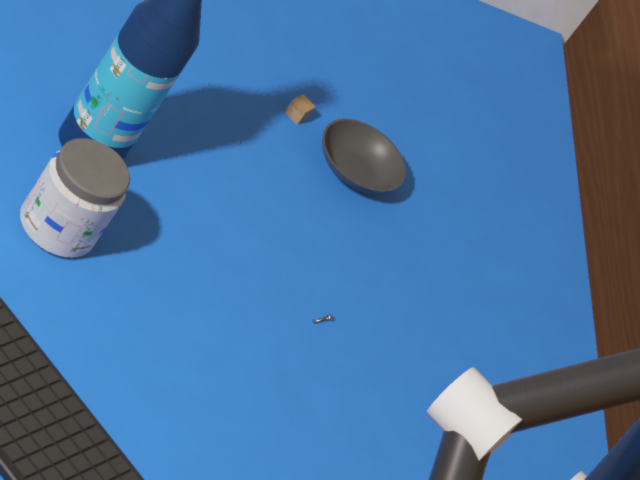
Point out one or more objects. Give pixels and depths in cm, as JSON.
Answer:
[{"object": "bowl", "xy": [362, 156], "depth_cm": 299.5}, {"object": "cube", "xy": [300, 109], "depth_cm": 297.0}]

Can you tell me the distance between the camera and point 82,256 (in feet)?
8.771

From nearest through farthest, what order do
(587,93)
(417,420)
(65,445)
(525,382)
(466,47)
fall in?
(525,382) → (65,445) → (417,420) → (466,47) → (587,93)

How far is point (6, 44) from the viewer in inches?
111.32

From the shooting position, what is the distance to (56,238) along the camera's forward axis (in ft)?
8.636

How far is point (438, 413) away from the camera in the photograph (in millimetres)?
2303

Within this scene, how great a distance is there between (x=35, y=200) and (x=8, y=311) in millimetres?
136

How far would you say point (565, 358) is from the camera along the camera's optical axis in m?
2.945

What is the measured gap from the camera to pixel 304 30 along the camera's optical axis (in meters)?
3.103

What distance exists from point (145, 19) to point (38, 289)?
29.4 centimetres

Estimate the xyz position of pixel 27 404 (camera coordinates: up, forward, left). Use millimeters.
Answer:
(-157, 2483, 278)

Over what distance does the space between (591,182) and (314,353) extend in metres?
1.841

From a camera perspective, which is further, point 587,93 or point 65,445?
point 587,93

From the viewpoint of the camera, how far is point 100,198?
8.521 feet

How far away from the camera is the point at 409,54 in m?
3.174

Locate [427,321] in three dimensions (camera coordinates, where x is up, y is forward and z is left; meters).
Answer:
(-0.090, 2.870, -0.118)

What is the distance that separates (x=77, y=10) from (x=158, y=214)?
29.4 cm

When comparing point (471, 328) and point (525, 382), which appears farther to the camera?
point (471, 328)
